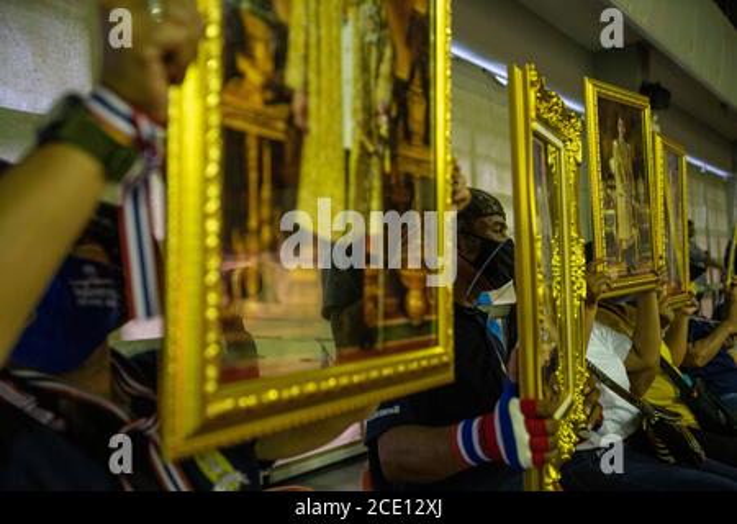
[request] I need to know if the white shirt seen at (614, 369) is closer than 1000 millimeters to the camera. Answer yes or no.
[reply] no
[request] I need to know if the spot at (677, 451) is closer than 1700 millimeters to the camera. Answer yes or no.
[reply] no
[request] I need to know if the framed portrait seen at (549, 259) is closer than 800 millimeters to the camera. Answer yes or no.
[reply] no
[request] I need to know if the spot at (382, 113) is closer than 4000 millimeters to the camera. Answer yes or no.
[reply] yes
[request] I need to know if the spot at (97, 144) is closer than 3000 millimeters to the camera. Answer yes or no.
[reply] yes
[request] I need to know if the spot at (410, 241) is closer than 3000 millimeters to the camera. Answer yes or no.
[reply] yes
